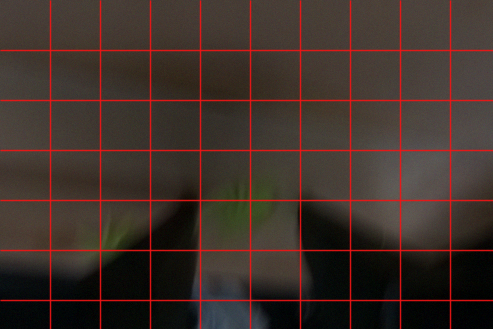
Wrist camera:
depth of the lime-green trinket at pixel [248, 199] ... 103 mm
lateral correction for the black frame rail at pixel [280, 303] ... Right: 24 mm
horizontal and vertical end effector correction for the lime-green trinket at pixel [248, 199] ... Left: 2 mm and up: 7 mm
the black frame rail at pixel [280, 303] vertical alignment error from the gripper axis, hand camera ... Down: 94 mm
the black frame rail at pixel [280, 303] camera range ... 192 mm
